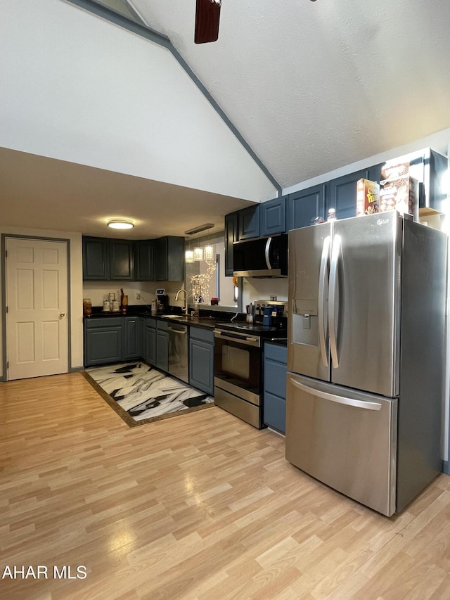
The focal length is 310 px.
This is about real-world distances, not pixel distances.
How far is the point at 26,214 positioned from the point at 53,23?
2.15 metres

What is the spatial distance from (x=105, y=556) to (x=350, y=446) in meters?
1.42

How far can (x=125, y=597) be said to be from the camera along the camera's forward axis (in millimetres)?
1297

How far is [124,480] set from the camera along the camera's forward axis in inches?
82.7

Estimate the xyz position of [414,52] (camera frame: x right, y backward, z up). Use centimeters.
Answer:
(114, -189, 149)

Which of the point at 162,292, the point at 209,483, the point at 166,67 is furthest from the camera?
the point at 162,292

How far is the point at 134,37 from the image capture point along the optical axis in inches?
94.2

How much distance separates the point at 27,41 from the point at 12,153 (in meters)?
0.71

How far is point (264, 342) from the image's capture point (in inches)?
110

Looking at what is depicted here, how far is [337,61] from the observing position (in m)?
2.12

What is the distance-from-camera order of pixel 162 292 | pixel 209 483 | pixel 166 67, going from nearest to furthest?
1. pixel 209 483
2. pixel 166 67
3. pixel 162 292

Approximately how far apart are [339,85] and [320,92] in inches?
6.1

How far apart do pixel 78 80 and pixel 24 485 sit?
9.03 ft

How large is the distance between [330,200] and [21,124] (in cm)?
231

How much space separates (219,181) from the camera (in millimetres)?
2936

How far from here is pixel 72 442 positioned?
2.63 m

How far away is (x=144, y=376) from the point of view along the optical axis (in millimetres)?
4527

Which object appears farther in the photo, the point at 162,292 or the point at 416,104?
the point at 162,292

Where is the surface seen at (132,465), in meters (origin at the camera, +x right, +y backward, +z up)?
(-0.67, -2.28, -1.20)

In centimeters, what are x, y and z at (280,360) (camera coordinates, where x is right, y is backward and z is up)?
(47, -265, -51)

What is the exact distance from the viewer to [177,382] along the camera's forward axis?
4250 millimetres

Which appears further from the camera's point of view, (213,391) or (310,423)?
(213,391)

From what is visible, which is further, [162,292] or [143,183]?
[162,292]
